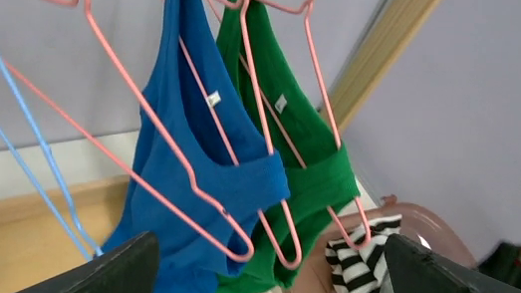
* **the green fabric at (320,185) left/right of gripper:** Right
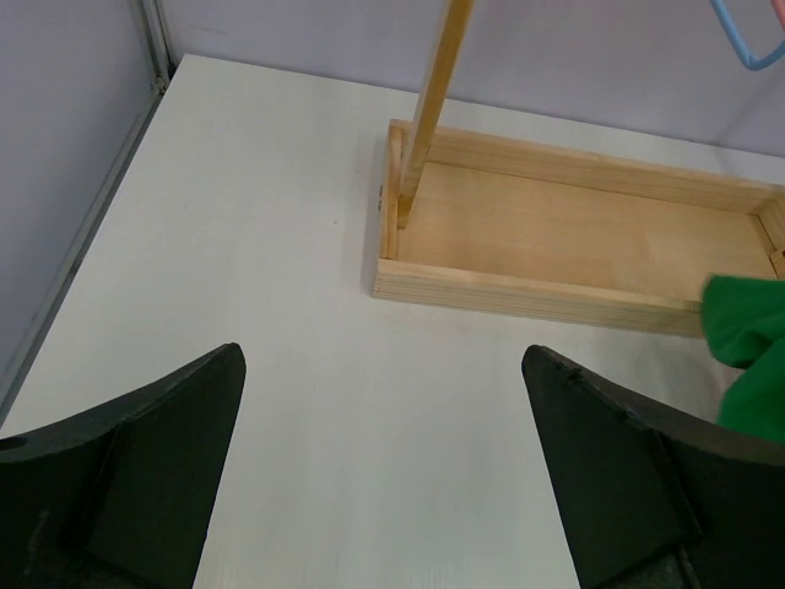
* **the wooden rod at (437,92) left/right of gripper:** Right
